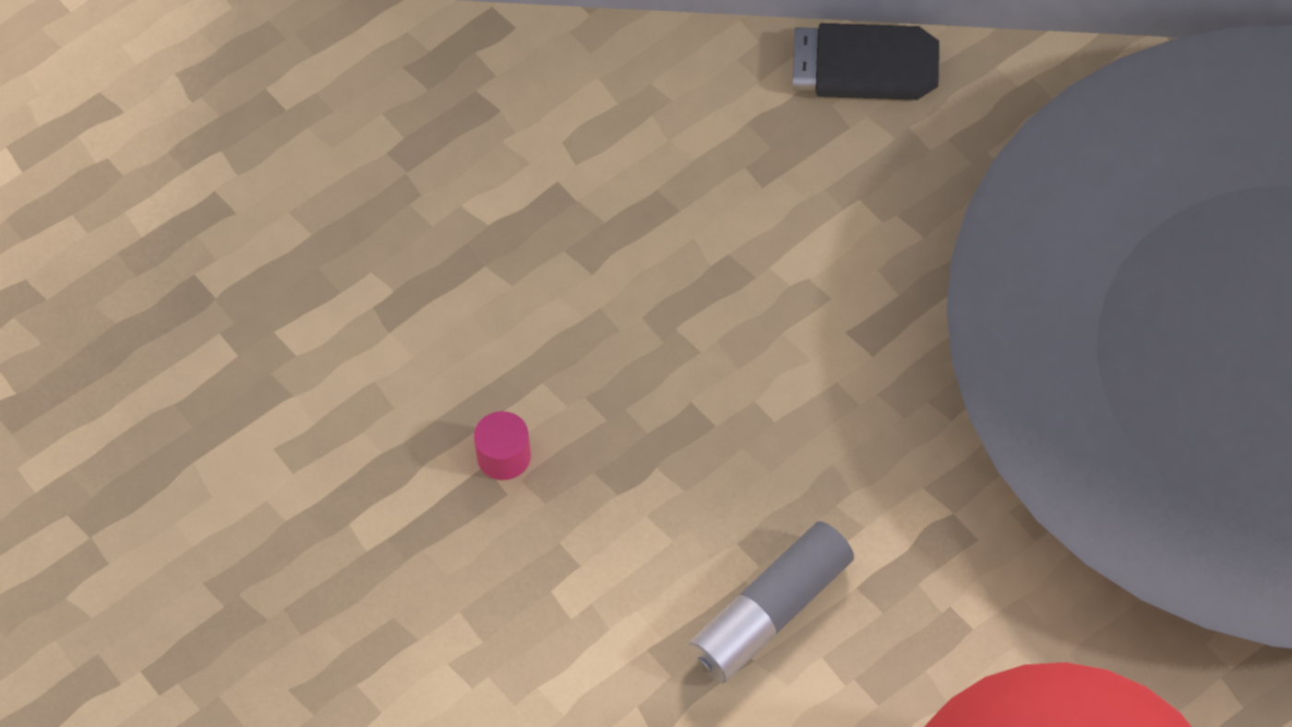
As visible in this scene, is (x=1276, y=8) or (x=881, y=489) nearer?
(x=881, y=489)

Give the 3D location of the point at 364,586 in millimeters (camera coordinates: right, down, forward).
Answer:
(-76, 60, 807)

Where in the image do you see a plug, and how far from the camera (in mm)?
[866,61], 882 mm

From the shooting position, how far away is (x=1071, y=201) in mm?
850

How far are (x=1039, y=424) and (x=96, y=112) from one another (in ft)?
0.968

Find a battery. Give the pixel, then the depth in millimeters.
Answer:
[771,601], 787 millimeters

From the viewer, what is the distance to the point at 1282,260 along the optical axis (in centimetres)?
84.9

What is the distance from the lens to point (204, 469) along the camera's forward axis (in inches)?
32.56

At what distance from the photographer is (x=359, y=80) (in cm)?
89.3

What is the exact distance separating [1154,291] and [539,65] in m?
0.194

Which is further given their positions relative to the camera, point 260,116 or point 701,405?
point 260,116

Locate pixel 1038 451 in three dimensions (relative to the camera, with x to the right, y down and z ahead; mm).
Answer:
(105, 24, 804)

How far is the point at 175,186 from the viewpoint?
34.45 inches

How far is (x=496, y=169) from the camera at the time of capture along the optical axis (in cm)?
87.6

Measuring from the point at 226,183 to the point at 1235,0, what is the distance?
0.983ft

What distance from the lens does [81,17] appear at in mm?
907

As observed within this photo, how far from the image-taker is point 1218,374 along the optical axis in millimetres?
830

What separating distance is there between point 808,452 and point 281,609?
0.150 metres
